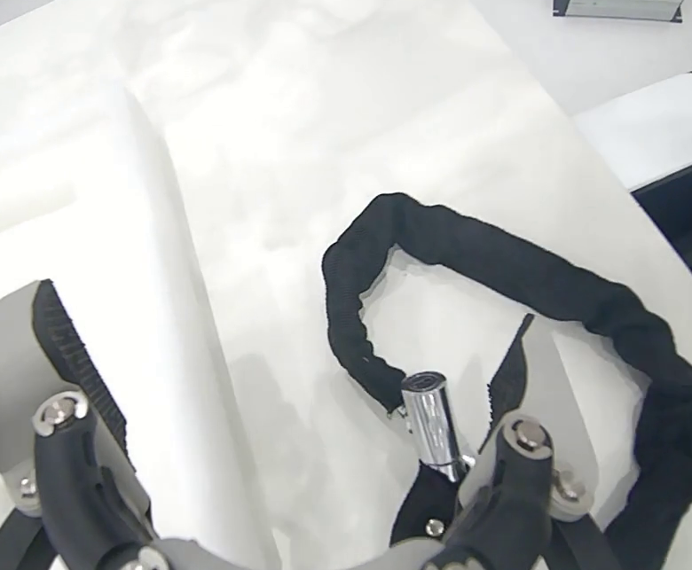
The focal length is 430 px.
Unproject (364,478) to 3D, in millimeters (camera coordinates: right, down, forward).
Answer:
(9, 93, 202)

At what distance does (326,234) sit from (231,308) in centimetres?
7.2

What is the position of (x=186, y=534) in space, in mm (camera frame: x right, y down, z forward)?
(-64, 101, 161)

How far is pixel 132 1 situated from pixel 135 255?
294 millimetres

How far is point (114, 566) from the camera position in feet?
0.197

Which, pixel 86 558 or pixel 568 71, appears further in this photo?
pixel 568 71

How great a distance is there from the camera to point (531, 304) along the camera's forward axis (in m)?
0.222

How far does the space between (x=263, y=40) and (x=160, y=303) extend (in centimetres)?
23.7

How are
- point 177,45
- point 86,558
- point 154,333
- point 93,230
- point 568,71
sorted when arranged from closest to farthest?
point 86,558, point 154,333, point 93,230, point 177,45, point 568,71

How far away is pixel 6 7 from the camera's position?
146.8 cm

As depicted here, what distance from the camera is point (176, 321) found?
0.209 m

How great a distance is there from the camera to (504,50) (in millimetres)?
301

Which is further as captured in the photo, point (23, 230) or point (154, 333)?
point (23, 230)

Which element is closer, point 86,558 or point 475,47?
point 86,558

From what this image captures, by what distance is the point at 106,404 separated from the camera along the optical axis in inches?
3.58

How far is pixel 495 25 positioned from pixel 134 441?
1.221 meters

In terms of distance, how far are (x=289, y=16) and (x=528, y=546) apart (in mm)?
376

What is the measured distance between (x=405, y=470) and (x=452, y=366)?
0.186 ft

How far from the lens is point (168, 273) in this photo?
0.220 m

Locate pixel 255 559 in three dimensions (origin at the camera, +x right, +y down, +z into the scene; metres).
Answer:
(-0.040, 0.123, 0.181)

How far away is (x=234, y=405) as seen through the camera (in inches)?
8.65

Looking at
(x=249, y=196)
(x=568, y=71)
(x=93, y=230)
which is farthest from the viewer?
(x=568, y=71)

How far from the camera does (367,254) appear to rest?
0.744ft
